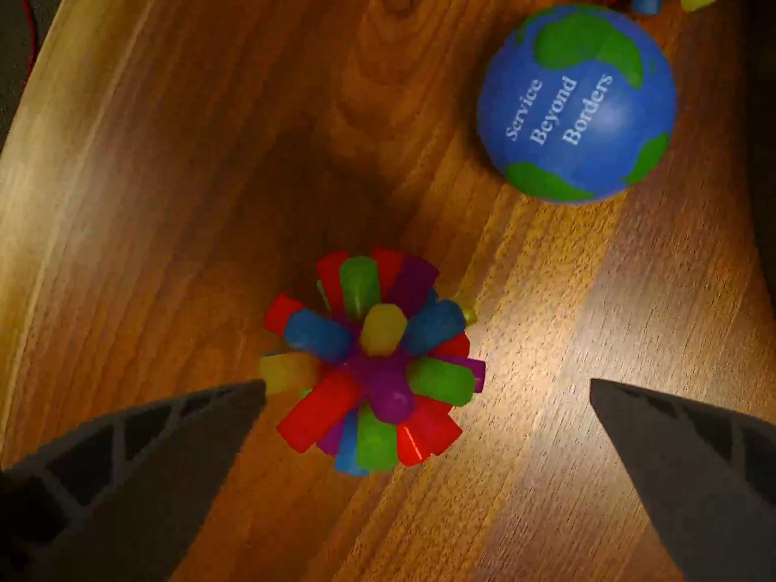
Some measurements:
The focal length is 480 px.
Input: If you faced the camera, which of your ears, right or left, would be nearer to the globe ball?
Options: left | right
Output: left
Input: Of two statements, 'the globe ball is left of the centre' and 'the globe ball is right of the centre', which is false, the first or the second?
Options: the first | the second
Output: the first
